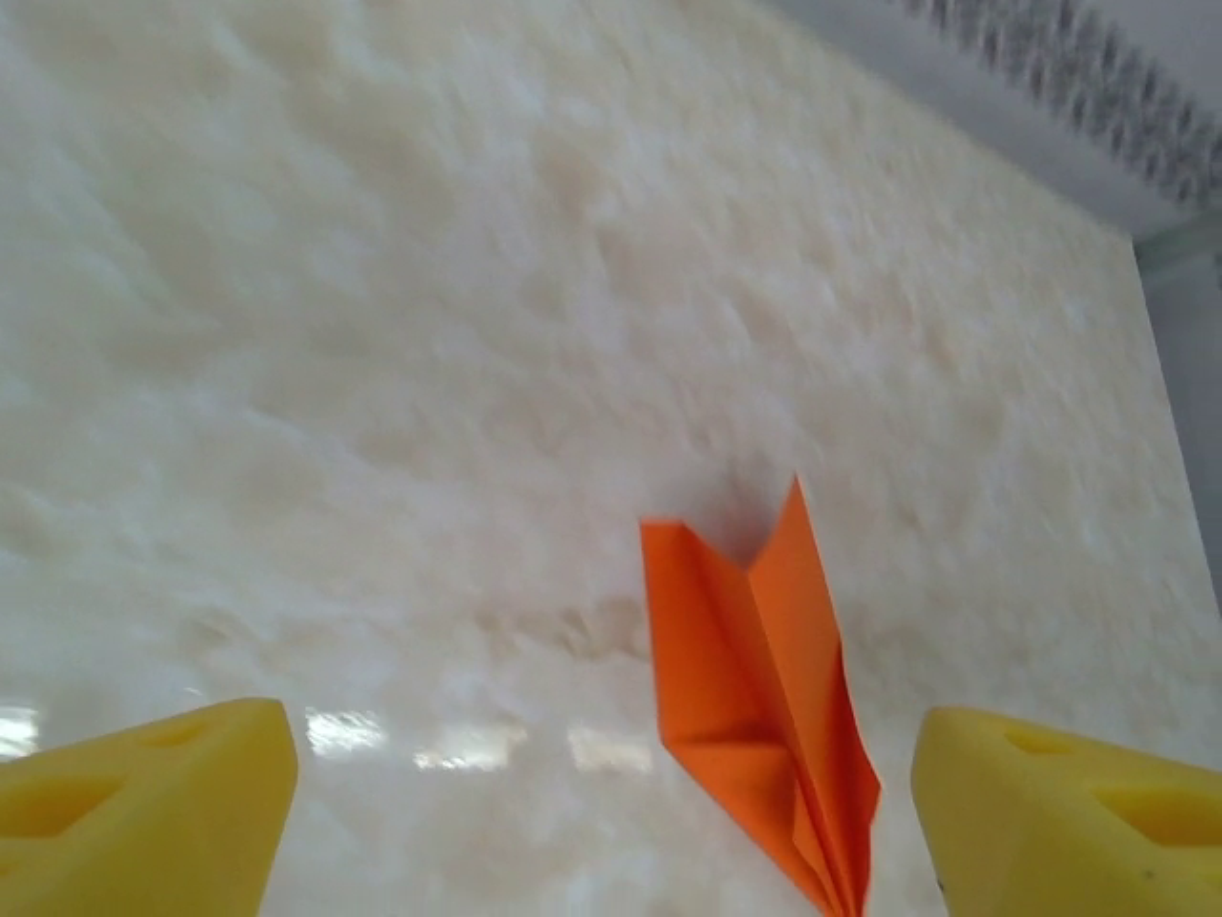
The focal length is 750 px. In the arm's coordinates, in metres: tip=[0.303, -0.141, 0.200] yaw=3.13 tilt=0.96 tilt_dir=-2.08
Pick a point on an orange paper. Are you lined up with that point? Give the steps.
Orange paper: at (757, 721)
Where the gripper would land if lowered straight down: (277, 734)
Offset right in the image ≈ 0.201 m
Offset up in the image ≈ 0.006 m
Image right, in the arm's axes = (cos(yaw), sin(yaw)) = (cos(3.13), sin(3.13)) = (-1.000, 0.012)
Image up, in the arm's axes = (-sin(yaw), cos(yaw)) = (-0.012, -1.000)
Move = offset right × image right + offset up × image up = 0.201 × (-1.000, 0.012) + 0.006 × (-0.012, -1.000) = (-0.201, -0.004) m
New position = tip + move = (0.303, -0.141) + (-0.201, -0.004) = (0.102, -0.145) m
Length of the move = √((-0.201)² + (-0.004)²) = 0.201 m
Lined up (within 0.02 m)? 0.201 ≥ 0.02, so no
